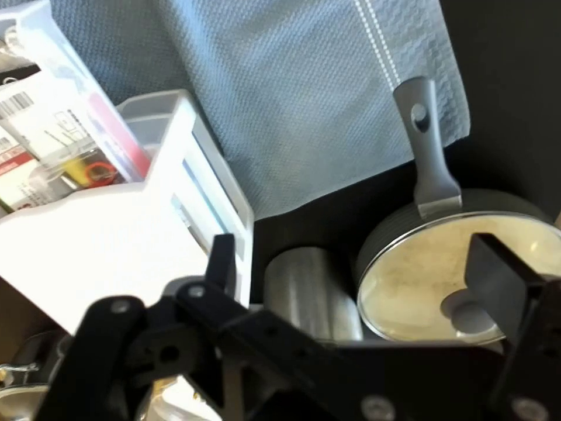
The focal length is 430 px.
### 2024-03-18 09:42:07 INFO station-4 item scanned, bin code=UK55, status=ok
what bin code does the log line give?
bin code UK55

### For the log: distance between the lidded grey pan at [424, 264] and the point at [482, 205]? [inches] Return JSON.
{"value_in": 6.2}

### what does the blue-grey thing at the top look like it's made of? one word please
fabric

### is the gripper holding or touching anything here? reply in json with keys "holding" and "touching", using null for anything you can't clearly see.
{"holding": null, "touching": null}

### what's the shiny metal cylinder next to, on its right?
it's next to the pan with the lid.

